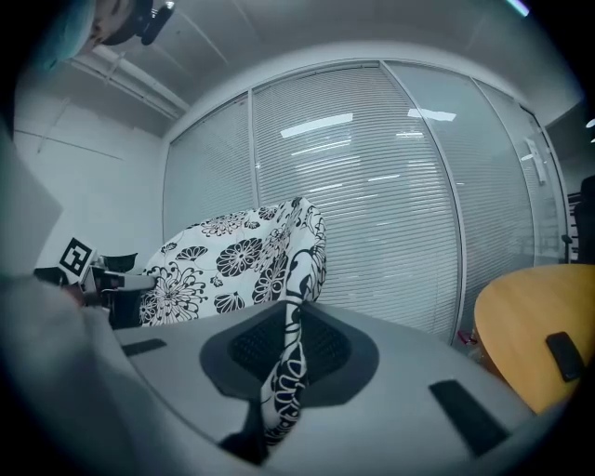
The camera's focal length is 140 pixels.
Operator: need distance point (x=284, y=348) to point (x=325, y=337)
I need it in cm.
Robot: 4.0
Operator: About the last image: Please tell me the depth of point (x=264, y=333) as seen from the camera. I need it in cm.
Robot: 7.3
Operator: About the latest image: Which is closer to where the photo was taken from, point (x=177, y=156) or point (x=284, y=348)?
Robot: point (x=284, y=348)
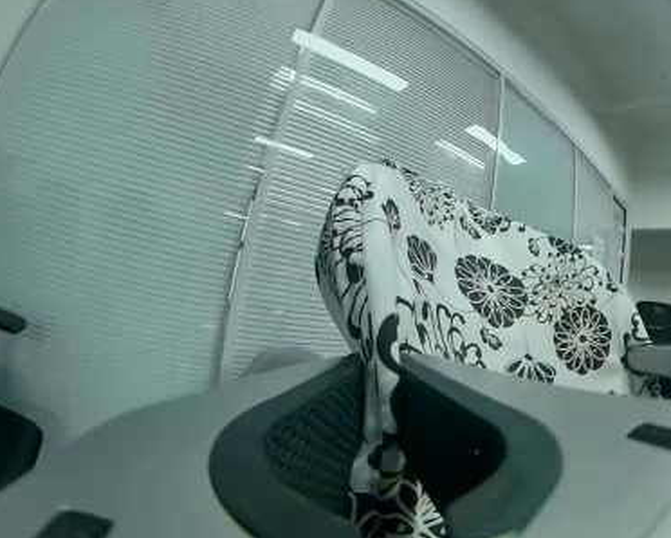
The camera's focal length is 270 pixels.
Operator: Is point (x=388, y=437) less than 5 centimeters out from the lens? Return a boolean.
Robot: False
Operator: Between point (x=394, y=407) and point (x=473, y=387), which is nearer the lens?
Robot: point (x=473, y=387)
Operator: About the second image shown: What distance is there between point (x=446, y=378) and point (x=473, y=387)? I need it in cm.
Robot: 0.9
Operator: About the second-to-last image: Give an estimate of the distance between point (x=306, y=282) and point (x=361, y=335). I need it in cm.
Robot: 5.5
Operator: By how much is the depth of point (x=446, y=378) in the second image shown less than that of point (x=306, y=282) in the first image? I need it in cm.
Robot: 2.4
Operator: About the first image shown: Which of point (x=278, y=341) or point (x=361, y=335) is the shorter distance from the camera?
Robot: point (x=361, y=335)
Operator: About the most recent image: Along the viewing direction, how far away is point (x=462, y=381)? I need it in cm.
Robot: 7.7
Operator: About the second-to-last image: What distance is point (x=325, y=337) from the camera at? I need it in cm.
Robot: 7.0
